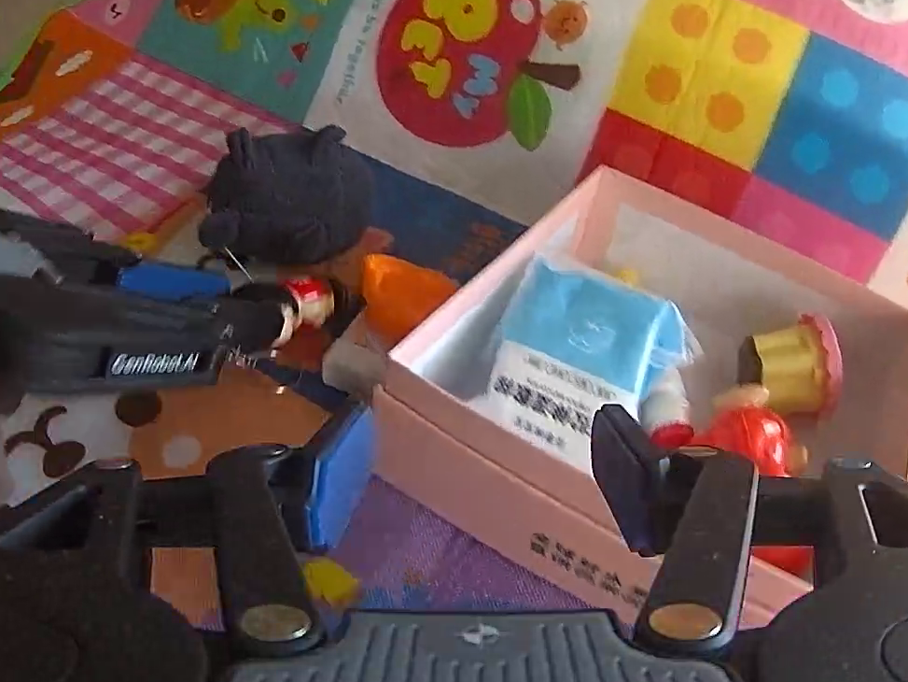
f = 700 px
- Rotate the picture 90 degrees anticlockwise: which edge, top or bottom, is the dark plush toy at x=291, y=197 now closer to?
- Bottom
- Would taping a card over the right half of the image leave the dark plush toy mostly uncovered?
- Yes
